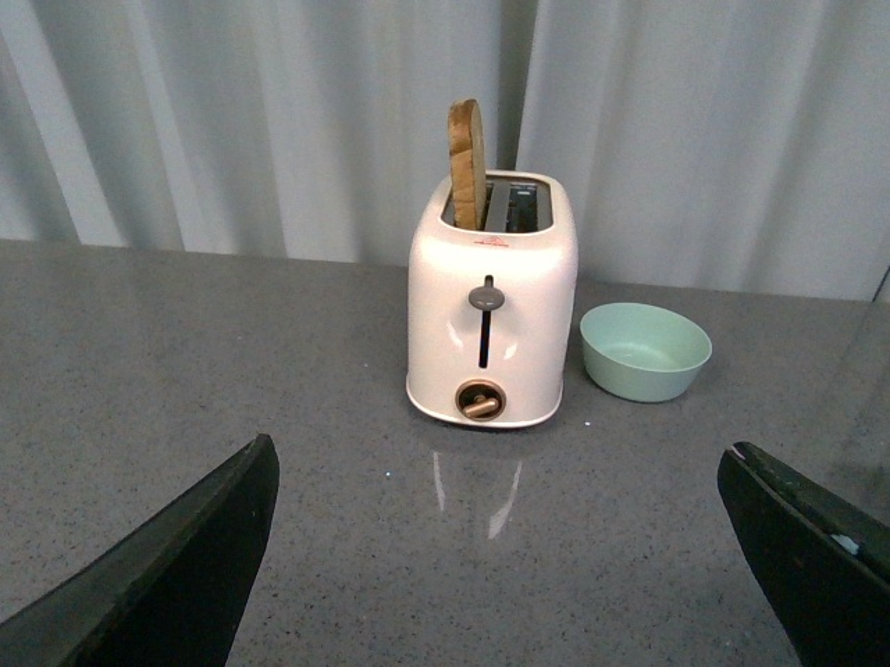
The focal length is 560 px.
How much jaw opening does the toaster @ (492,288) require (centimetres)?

12.0

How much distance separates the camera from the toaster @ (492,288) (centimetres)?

37.1

